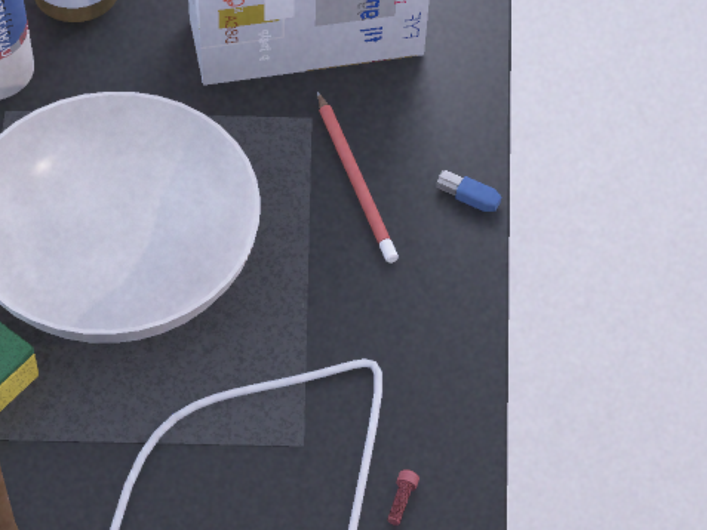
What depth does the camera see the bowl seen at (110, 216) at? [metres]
1.20 m
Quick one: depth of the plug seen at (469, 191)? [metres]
1.22 m
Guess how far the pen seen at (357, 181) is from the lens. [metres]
1.22 m
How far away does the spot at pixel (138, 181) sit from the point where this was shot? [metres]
1.22 m
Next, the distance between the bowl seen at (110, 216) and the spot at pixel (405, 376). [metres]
0.22 m
